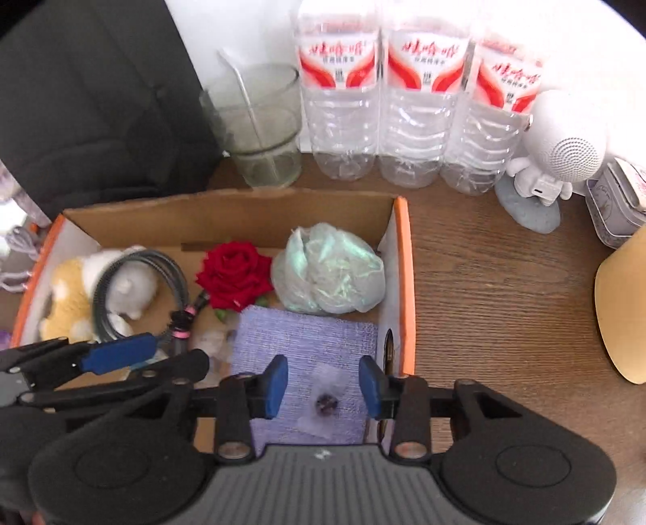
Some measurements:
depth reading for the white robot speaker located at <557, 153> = 16.8 centimetres
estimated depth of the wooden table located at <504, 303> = 21.6 centimetres
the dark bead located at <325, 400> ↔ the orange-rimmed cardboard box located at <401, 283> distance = 9.0 centimetres
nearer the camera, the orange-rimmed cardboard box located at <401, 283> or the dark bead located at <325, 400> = the orange-rimmed cardboard box
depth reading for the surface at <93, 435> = 4.9 centimetres
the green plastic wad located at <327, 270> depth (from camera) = 18.4 centimetres
